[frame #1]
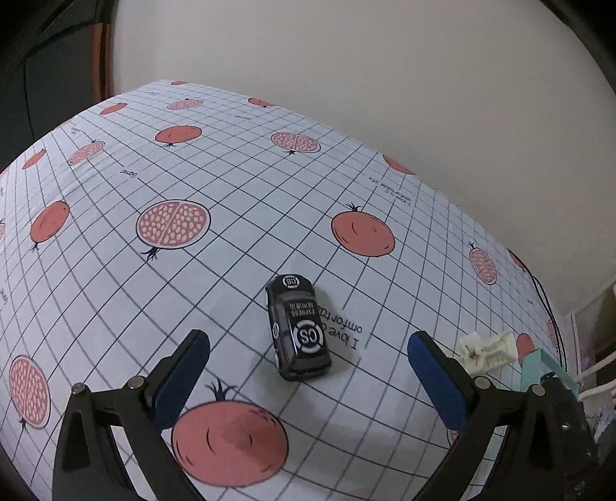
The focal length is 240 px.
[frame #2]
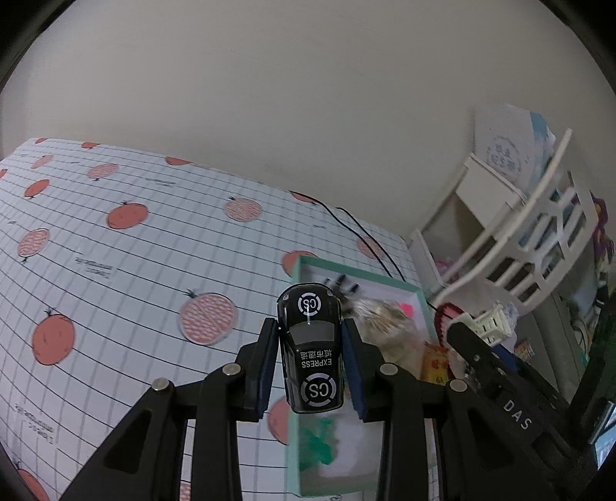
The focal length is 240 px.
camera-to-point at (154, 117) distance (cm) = 40
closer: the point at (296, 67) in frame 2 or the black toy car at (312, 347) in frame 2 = black toy car at (312, 347) in frame 2
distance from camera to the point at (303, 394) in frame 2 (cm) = 10
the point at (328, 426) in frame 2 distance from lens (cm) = 21
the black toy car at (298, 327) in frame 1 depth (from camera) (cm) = 13
